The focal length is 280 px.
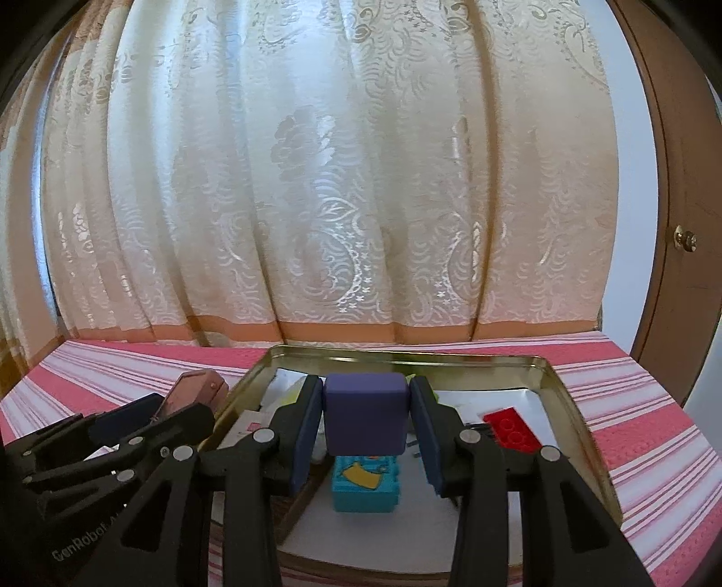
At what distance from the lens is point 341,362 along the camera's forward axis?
0.28 metres

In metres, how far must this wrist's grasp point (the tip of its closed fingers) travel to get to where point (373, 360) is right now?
0.15

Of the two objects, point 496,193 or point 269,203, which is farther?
point 269,203

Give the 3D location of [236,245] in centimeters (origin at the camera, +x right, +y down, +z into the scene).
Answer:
(-15.9, -8.2, 31.2)

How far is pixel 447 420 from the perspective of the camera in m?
0.09

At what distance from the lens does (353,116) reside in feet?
0.80

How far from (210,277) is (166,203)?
5.94 inches

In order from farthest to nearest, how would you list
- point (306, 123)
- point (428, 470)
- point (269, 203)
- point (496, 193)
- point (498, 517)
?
1. point (269, 203)
2. point (496, 193)
3. point (306, 123)
4. point (428, 470)
5. point (498, 517)

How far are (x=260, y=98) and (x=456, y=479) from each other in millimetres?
380

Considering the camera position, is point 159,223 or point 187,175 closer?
point 187,175

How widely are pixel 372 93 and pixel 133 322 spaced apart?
519 mm

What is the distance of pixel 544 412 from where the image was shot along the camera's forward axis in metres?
0.22

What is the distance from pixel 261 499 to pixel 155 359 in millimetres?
422

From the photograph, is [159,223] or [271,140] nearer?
[271,140]

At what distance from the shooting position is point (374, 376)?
0.396 feet

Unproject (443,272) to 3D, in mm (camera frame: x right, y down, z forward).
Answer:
(97, -47, 328)

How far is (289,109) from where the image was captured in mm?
243

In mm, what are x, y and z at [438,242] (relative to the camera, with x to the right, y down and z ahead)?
(88, -81, 313)

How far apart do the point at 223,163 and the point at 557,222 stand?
1.381ft

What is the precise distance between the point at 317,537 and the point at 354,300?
0.27 metres

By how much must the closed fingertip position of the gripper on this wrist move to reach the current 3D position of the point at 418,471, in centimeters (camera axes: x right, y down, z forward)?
(4.0, 8.7, 5.6)

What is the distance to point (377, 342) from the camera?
1.228 ft

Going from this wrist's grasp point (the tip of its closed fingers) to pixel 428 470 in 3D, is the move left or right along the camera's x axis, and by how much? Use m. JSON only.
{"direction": "right", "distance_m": 0.020}

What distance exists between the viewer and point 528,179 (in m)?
0.26

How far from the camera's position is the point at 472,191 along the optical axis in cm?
27.9

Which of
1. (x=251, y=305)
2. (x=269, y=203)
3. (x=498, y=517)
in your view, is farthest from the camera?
(x=251, y=305)

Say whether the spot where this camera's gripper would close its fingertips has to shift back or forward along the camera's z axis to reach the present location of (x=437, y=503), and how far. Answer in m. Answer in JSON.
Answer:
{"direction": "forward", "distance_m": 0.027}
